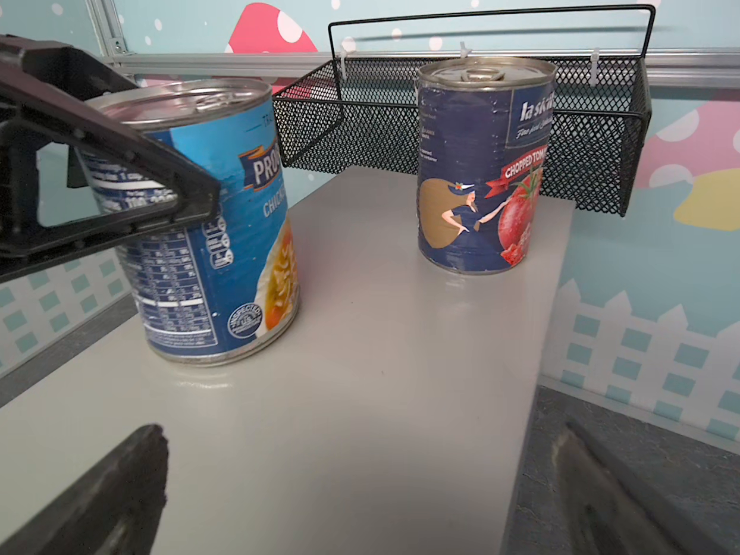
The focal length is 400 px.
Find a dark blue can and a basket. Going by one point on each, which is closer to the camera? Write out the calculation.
Dark blue can: pixel (486, 100), depth ≈ 19.6 cm
Basket: pixel (363, 82), depth ≈ 55.5 cm
Comparison: 19.6 < 55.5
Answer: dark blue can
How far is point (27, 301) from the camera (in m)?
0.758
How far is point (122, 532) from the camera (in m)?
0.081
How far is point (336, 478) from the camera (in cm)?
14.7
